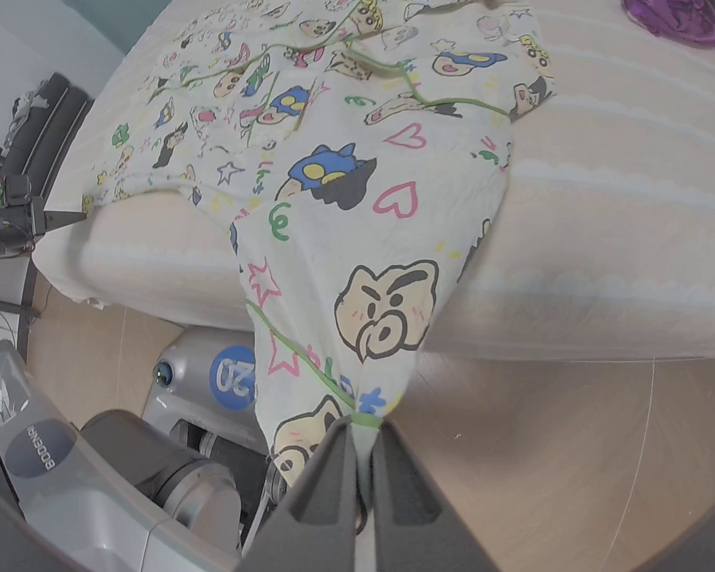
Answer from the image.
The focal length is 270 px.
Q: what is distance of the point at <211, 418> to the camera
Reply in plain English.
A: Its depth is about 36.3 cm.
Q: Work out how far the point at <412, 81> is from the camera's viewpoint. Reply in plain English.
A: Estimated at 15.7 cm.
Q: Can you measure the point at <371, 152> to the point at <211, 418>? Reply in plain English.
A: Roughly 42.2 cm.
